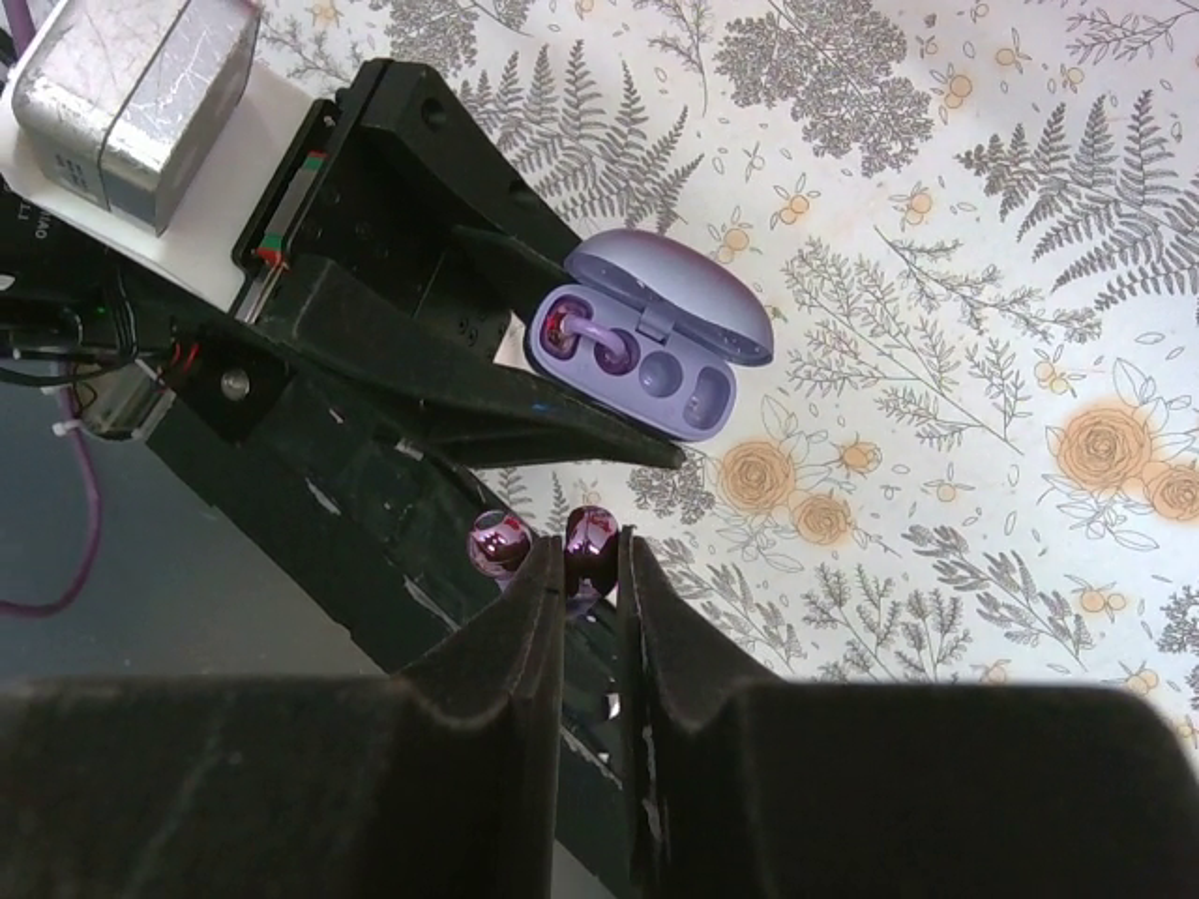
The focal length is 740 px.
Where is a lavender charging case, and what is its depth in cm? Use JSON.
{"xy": [684, 317], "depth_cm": 19.5}
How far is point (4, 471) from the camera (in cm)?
50.6
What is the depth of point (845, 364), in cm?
38.8
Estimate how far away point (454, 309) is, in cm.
23.4
